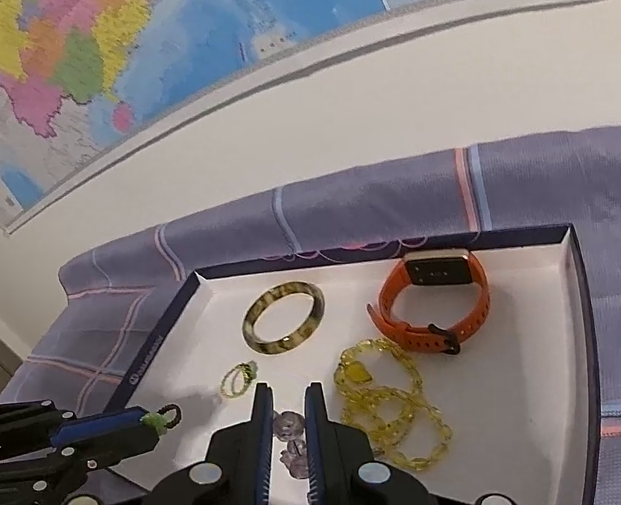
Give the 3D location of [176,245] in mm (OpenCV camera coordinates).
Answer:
(-150, -10, 435)

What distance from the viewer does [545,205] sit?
0.26 meters

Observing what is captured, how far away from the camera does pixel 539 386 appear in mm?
164

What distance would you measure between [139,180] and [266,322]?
25.3 centimetres

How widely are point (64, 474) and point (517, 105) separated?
1.146 feet

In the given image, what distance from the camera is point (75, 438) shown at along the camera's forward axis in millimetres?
160

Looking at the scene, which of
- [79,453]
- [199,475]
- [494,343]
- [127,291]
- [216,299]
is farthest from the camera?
[127,291]

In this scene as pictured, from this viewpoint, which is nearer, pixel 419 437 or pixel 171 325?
pixel 419 437

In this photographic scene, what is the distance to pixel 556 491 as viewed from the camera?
12.3 cm

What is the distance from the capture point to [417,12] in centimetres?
23.0

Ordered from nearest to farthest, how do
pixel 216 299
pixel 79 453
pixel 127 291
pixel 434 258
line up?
pixel 79 453 < pixel 434 258 < pixel 216 299 < pixel 127 291

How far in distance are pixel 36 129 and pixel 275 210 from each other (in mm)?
352

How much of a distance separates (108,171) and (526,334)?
45.5 centimetres

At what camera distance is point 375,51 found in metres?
0.26

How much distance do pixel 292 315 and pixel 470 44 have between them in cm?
23.1

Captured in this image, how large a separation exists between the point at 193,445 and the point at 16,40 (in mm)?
468

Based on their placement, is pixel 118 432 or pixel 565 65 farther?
pixel 565 65

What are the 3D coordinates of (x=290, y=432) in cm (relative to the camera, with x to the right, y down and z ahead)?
(-1.0, 10.1, 20.8)

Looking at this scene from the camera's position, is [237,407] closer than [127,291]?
Yes

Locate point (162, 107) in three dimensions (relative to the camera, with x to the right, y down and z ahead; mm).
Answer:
(-138, -141, 347)

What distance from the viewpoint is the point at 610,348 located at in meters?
0.16

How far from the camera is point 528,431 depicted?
15.0cm

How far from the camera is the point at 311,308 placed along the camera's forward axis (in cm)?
27.9
